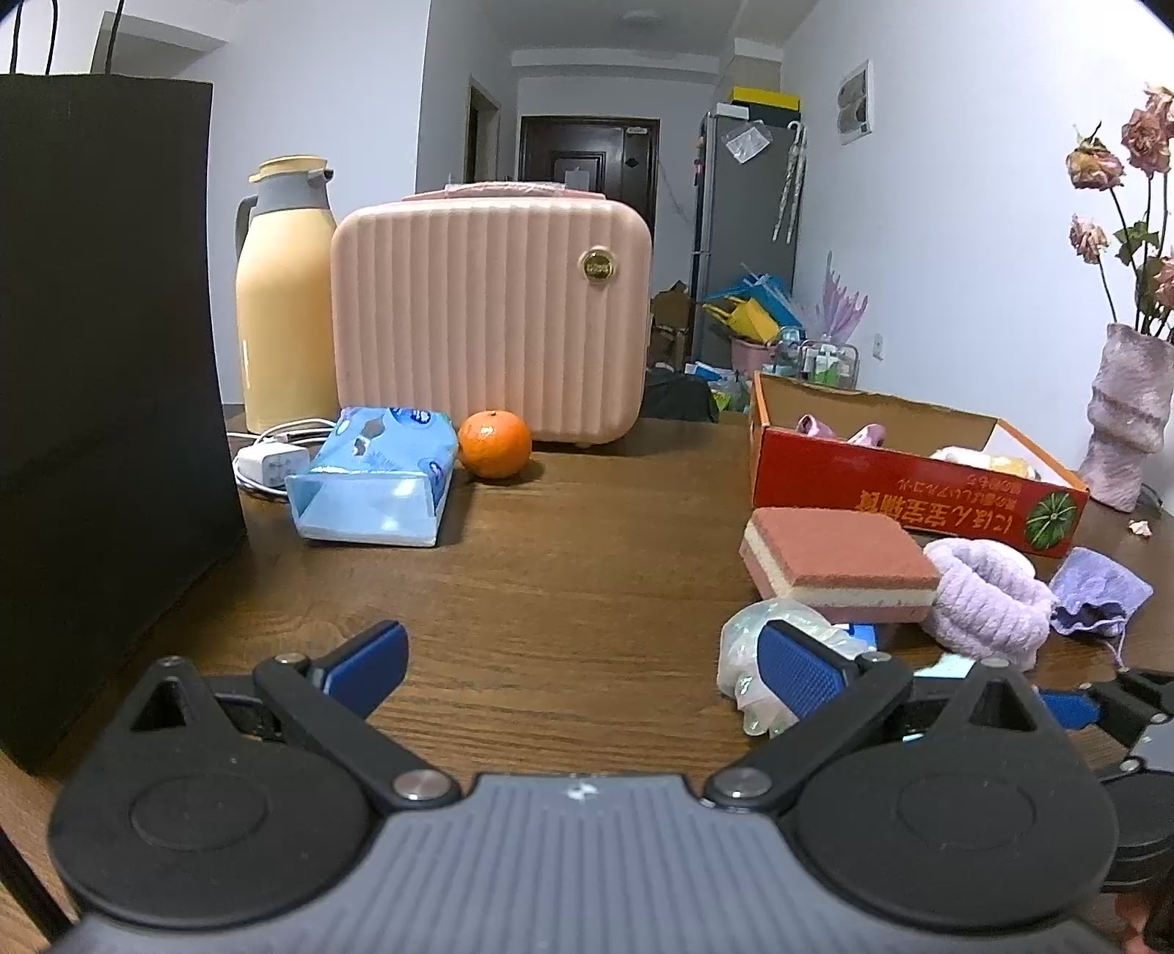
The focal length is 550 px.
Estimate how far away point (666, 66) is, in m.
3.430
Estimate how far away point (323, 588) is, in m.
0.304
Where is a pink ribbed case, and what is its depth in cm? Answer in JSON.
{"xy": [467, 299], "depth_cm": 46.0}
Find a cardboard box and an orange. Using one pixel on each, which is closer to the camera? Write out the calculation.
Cardboard box: pixel (894, 478), depth ~ 38.2 cm
Orange: pixel (495, 439), depth ~ 43.8 cm
Comparison: 38.2 < 43.8
Closer to the camera: cardboard box
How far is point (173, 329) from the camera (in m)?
0.250
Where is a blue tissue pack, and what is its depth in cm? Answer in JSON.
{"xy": [376, 481], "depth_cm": 33.3}
